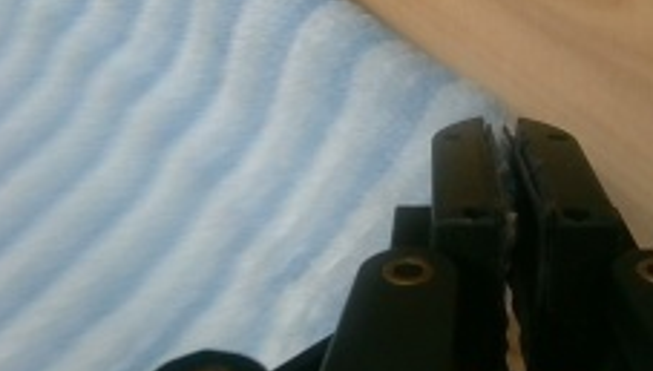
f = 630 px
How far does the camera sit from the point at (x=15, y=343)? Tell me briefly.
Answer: 184 mm.
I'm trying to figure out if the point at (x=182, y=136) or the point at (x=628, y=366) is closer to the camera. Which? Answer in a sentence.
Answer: The point at (x=628, y=366) is in front.
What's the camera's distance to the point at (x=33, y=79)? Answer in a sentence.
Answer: I'd estimate 216 mm.
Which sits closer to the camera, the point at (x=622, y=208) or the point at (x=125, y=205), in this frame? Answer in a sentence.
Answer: The point at (x=622, y=208) is in front.
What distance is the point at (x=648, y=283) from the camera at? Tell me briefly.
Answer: 65 mm or so.
